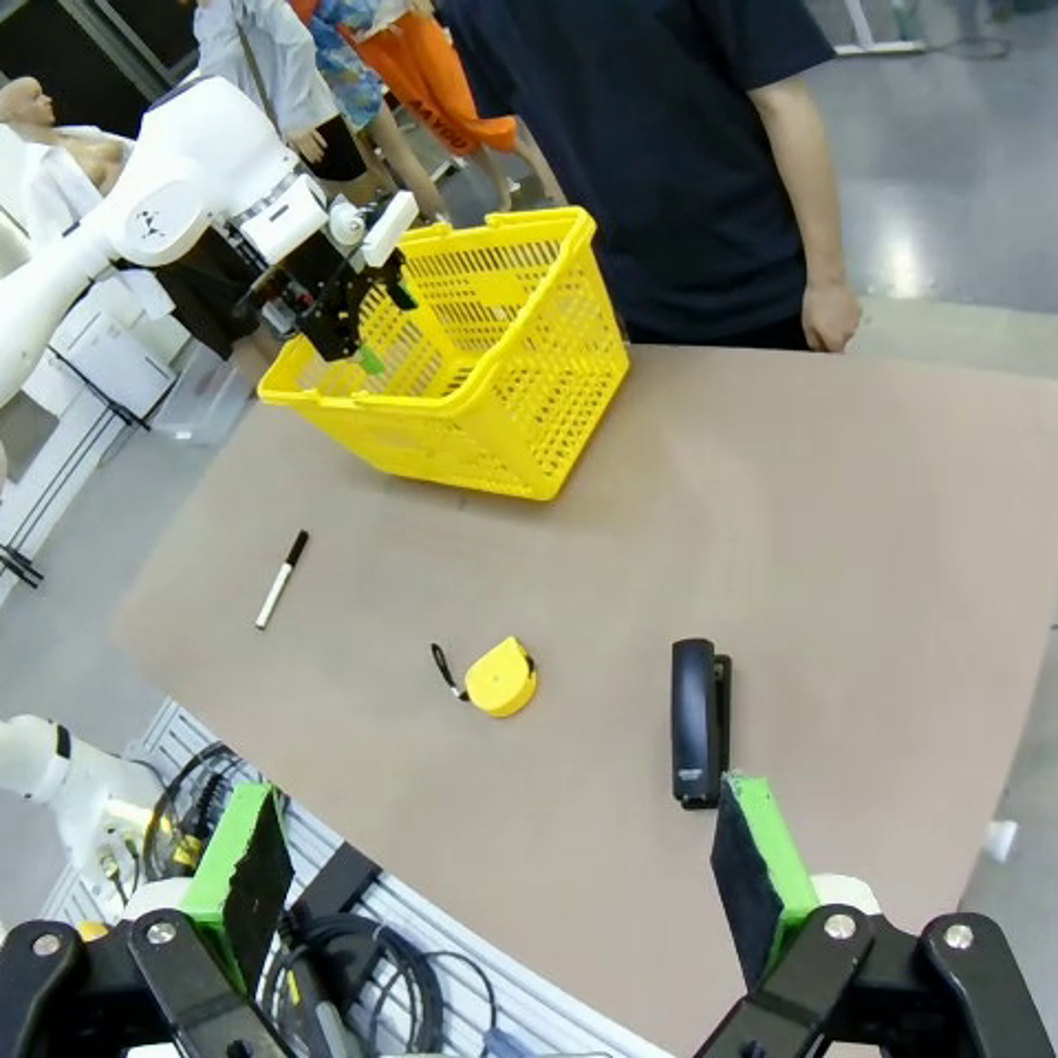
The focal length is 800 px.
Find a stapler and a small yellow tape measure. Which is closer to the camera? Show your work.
Stapler: pixel (702, 671), depth ≈ 53.8 cm
Small yellow tape measure: pixel (501, 682), depth ≈ 66.8 cm
Compare the depths: 53.8 < 66.8
Closer to the camera: stapler
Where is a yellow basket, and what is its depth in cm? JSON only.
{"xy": [505, 369], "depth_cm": 65.9}
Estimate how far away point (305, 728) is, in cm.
79.7
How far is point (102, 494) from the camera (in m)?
3.993
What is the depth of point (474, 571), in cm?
79.3
